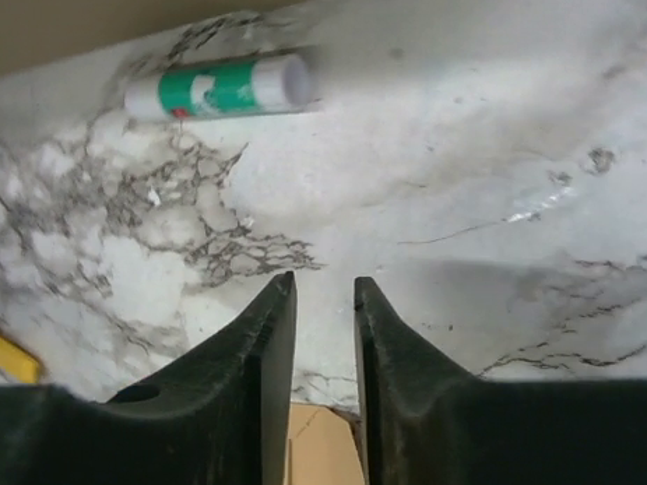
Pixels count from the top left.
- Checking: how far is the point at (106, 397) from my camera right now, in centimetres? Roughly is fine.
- 28 centimetres
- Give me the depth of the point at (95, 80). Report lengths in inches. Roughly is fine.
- 11 inches
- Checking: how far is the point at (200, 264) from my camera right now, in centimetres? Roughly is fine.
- 24 centimetres
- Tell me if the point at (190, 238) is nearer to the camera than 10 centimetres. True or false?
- false
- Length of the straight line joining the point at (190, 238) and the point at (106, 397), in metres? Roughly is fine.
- 0.10 metres
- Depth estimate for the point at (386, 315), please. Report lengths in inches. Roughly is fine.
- 4 inches
